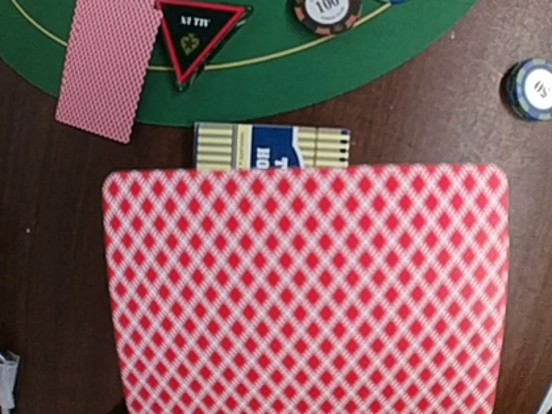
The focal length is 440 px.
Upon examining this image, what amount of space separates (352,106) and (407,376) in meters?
0.22

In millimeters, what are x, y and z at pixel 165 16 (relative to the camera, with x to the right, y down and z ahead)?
(-71, -118, 255)

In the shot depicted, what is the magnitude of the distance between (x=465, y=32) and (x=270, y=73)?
0.13 meters

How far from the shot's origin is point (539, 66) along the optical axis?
0.24m

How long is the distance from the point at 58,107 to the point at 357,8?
211mm

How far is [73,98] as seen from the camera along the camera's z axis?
0.906ft

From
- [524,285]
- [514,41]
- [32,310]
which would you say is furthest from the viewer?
[32,310]

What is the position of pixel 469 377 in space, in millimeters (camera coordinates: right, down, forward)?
(30, 28, 63)

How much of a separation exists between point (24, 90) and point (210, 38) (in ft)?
0.49

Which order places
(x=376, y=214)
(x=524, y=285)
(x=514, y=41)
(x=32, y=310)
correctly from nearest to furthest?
(x=376, y=214)
(x=514, y=41)
(x=524, y=285)
(x=32, y=310)

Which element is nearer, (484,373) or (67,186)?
(484,373)

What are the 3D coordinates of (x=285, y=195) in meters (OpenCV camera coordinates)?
(0.001, -0.002, 0.063)

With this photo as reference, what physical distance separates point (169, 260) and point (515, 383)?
1.030 feet

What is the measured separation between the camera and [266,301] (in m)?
0.07

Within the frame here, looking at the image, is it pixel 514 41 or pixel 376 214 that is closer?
pixel 376 214

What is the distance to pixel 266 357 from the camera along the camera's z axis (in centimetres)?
6.7

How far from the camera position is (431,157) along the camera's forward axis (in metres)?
0.27

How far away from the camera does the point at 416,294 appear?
0.06 metres

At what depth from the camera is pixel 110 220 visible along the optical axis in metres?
0.07

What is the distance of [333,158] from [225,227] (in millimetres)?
193

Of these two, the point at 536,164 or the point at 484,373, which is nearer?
the point at 484,373

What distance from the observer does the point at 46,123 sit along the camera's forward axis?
28.4 cm

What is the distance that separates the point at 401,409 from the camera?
65 mm
